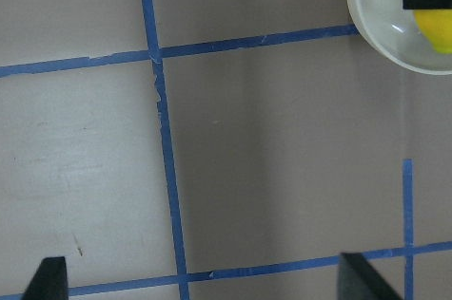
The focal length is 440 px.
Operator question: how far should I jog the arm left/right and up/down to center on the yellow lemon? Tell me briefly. 21.0 centimeters to the right and 9.8 centimeters up, then it's aligned.
